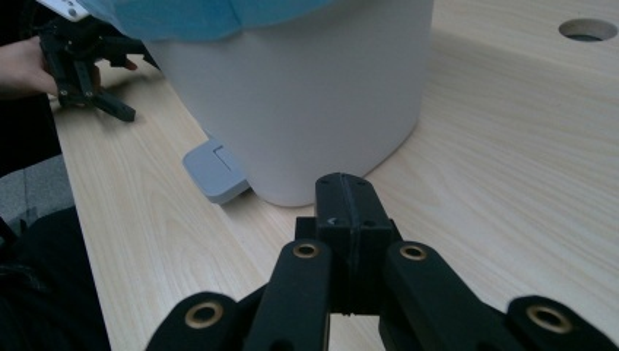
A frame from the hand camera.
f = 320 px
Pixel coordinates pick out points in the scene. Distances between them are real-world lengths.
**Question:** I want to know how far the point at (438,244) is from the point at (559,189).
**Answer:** approx. 9.6 cm

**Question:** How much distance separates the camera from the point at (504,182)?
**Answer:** approx. 23.2 cm

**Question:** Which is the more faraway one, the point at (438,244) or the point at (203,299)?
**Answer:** the point at (438,244)

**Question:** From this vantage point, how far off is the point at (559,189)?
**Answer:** approx. 22.0 cm

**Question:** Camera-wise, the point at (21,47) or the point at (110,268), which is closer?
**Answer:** the point at (110,268)

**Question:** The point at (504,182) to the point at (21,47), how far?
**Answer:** approx. 49.8 cm

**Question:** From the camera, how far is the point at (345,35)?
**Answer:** approx. 15.8 cm

